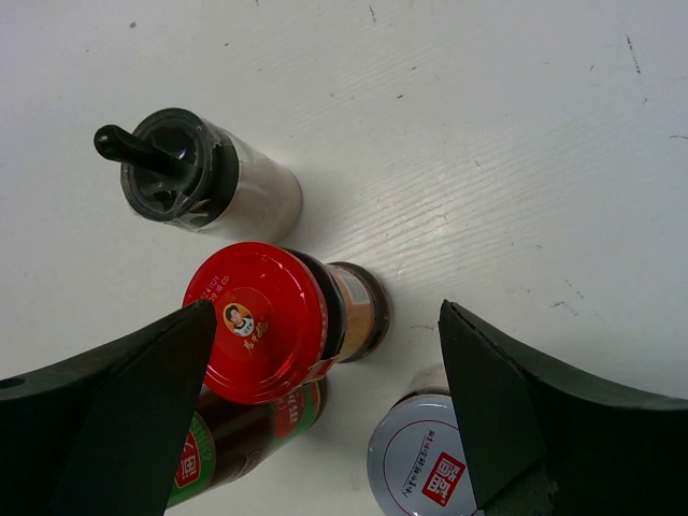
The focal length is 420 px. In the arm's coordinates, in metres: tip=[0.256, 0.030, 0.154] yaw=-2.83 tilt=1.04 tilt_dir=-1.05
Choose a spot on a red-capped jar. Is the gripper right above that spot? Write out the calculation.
Red-capped jar: pixel (297, 316)
Spot straight below the gripper: (406, 311)
Error right in the image ~ -0.015 m
Error up in the image ~ -0.002 m
Image right, in the arm's axes = (cos(yaw), sin(yaw)) = (cos(-2.83), sin(-2.83)) = (-0.952, -0.307)
Image up, in the arm's axes = (-sin(yaw), cos(yaw)) = (0.307, -0.952)
Move = error right * image right + error up * image up = -0.015 * (-0.952, -0.307) + (-0.002) * (0.307, -0.952) = (0.014, 0.007) m
New position = tip + move = (0.256, 0.030) + (0.014, 0.007) = (0.270, 0.037) m
Length of the move = sqrt(0.014**2 + 0.007**2) = 0.016 m
Lined up (within 0.02 m)? 0.016 < 0.02, so yes
